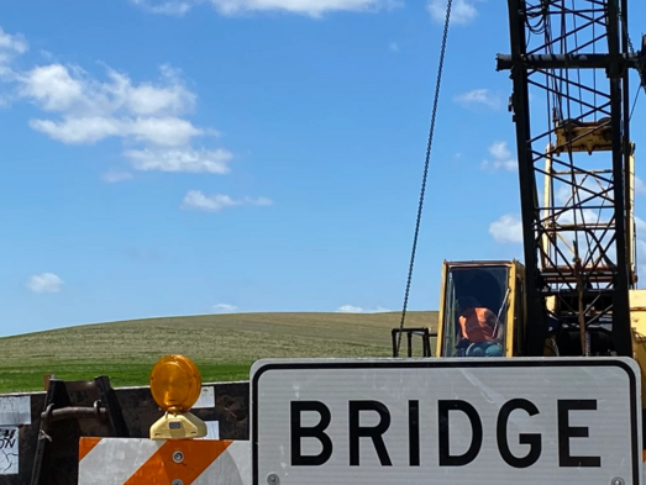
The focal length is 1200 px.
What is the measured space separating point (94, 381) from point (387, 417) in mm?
4066

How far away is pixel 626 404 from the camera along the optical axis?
3.70 meters

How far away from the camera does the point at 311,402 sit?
3869 mm

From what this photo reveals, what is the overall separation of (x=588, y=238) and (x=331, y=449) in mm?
14375

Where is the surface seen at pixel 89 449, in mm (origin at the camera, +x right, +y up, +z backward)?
(-792, -705, -4044)

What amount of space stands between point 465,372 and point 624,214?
1405 centimetres

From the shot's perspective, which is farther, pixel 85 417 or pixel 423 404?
pixel 85 417

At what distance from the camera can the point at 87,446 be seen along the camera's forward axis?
13.2ft

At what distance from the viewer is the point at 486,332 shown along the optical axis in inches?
654

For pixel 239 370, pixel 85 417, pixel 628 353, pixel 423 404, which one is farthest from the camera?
pixel 239 370

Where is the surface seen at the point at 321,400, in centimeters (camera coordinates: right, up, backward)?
(0, -51, -386)

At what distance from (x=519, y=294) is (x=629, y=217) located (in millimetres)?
2056

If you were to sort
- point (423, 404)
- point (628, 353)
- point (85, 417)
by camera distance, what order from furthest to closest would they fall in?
point (628, 353), point (85, 417), point (423, 404)

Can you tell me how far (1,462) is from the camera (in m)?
7.59

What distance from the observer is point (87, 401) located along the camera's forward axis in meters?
7.50

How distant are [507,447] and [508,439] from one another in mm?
23

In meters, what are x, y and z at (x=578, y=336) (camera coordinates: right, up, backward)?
(3.64, -1.34, -17.25)

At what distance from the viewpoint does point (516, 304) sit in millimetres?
16776

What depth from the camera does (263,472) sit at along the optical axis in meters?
3.87

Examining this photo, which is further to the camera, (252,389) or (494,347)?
(494,347)

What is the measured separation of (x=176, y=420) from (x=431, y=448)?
0.89 metres

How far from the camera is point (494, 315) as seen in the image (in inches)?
657

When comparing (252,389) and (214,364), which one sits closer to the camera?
(252,389)
